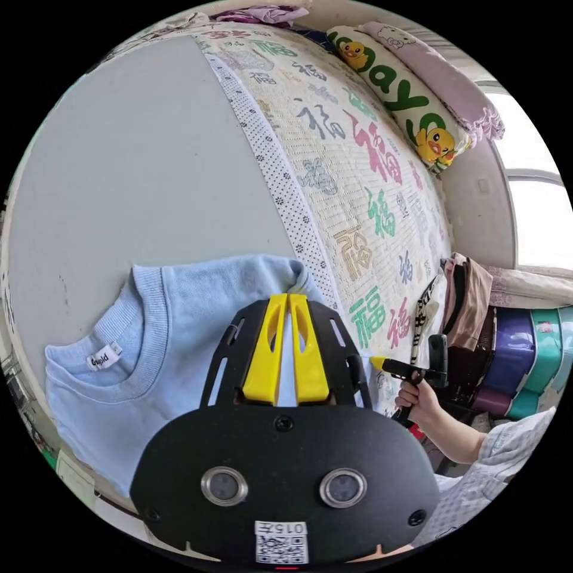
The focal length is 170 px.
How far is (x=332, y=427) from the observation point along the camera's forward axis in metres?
0.044

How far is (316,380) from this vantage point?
0.065 metres

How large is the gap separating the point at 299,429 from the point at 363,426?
0.073ft

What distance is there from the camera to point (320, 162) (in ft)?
0.572

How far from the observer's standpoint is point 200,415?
0.045 meters

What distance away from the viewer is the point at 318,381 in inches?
2.54

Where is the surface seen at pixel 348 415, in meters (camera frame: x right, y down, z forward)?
(0.021, 0.043, 0.046)

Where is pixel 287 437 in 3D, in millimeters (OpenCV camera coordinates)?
(0, 47, 41)

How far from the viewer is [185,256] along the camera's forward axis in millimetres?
123

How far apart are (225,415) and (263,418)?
1.4 cm

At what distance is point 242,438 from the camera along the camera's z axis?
0.040 meters

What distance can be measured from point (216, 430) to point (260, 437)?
0.049 feet

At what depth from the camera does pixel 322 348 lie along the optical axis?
79 millimetres

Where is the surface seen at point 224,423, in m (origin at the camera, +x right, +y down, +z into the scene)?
(-0.022, 0.045, 0.044)

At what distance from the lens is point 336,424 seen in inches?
1.74
